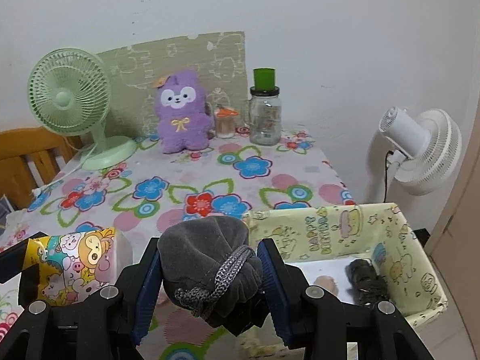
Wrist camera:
(1) With 12 o'clock as straight ahead, which is closer to the direction of the yellow cartoon-print fabric box seen at x=375, y=232 for a viewer in front of the camera looking back at it: 3 o'clock or 9 o'clock?
Solution: 9 o'clock.
(2) Is pulling the purple plush toy to the right in the photo a way to move it away from the green desk fan?
Solution: Yes.
(3) Splitting the image with a vertical line between the green desk fan and the purple plush toy, is the green desk fan in the left or right part?
Solution: Left.
(4) If a hook dragged the yellow cartoon-print fabric box seen at x=375, y=232 horizontally until it lined up with the picture's centre, would it move left or right?
Solution: Left.
